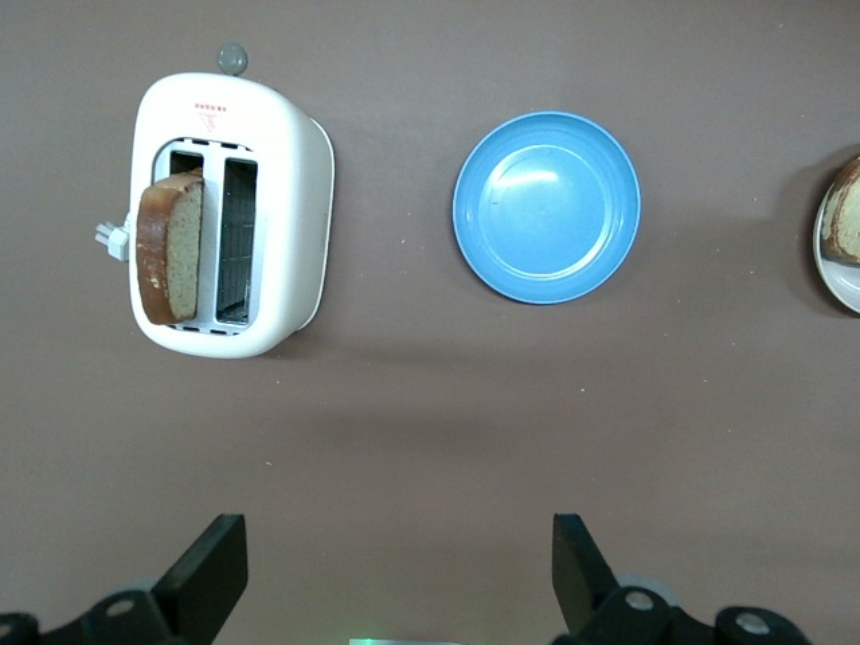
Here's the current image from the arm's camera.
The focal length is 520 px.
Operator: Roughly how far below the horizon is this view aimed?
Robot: Around 79°.
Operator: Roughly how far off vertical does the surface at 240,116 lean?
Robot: Around 87°.
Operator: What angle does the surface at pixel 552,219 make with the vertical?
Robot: Around 89°.
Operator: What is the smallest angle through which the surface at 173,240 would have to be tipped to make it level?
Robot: Around 90°.
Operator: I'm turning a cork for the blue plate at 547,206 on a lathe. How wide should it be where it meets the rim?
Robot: Around 18 cm.
